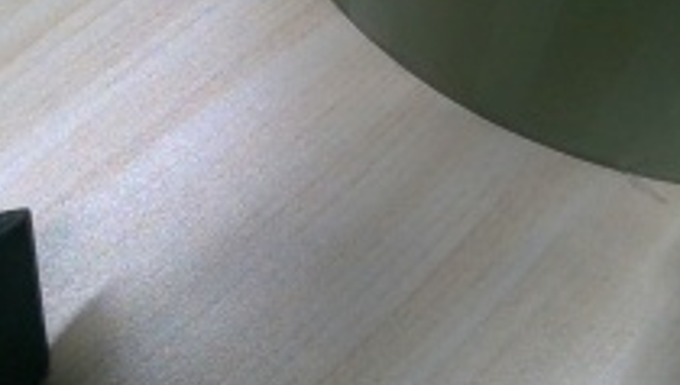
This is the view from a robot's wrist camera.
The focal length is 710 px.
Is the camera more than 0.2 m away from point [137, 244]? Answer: no
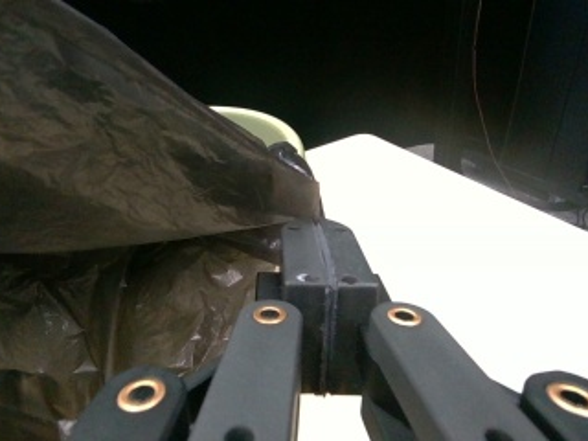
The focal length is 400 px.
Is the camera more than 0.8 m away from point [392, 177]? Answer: no
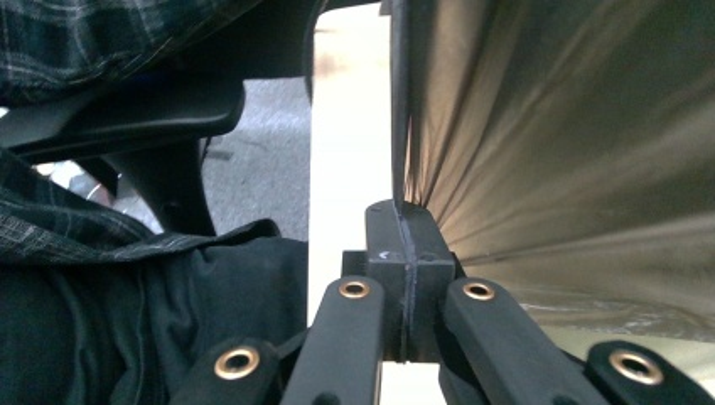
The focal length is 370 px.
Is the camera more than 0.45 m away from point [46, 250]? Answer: no
